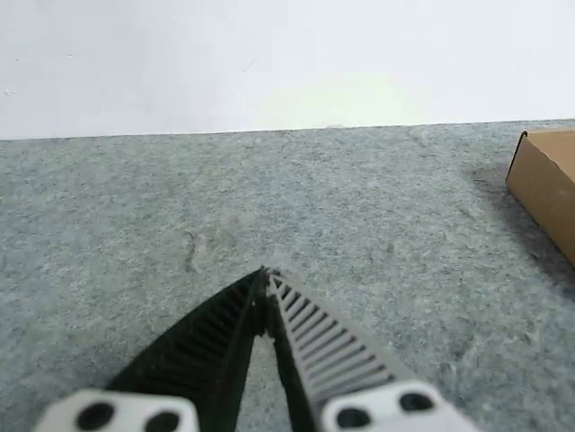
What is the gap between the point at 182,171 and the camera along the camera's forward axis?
398mm

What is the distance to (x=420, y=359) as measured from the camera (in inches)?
8.77

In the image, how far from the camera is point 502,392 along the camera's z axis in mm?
206

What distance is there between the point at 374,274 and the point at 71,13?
14.59 inches

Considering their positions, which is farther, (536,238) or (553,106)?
(553,106)

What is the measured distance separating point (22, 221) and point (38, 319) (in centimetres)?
12.6

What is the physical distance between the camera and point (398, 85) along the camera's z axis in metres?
0.426

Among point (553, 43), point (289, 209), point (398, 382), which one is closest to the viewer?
point (398, 382)

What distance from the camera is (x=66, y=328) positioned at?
254 mm

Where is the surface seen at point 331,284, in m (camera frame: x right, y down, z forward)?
(0.029, 0.044, 0.270)

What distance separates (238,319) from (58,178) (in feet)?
1.210

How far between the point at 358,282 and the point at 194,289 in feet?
0.363

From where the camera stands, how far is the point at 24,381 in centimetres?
22.7

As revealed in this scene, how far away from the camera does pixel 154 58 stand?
413 mm

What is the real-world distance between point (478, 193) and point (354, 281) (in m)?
0.150

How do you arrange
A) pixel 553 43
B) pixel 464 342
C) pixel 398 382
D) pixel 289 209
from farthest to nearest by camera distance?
pixel 553 43, pixel 289 209, pixel 464 342, pixel 398 382

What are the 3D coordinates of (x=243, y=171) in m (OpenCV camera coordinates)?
(-0.043, -0.046, 0.392)

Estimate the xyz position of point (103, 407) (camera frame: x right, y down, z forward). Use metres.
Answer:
(-0.033, 0.034, 0.073)

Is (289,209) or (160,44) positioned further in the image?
(160,44)

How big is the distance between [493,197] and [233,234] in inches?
8.51

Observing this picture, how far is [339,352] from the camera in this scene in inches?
3.65

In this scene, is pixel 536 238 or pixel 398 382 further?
pixel 536 238

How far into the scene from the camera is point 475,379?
0.212 meters
